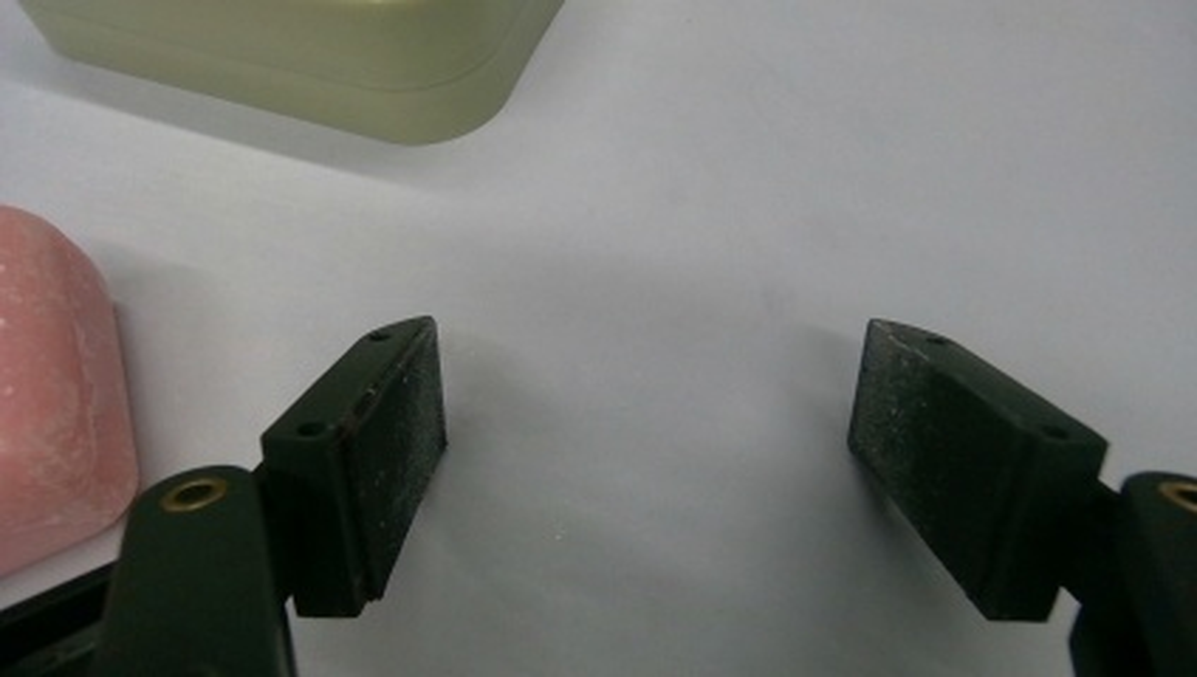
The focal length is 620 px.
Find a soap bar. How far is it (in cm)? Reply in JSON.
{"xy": [49, 382], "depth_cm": 8.4}
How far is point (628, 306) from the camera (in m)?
0.116
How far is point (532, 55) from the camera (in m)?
0.148
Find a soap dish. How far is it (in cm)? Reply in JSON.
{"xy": [326, 55], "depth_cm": 12.0}
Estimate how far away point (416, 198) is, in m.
0.128
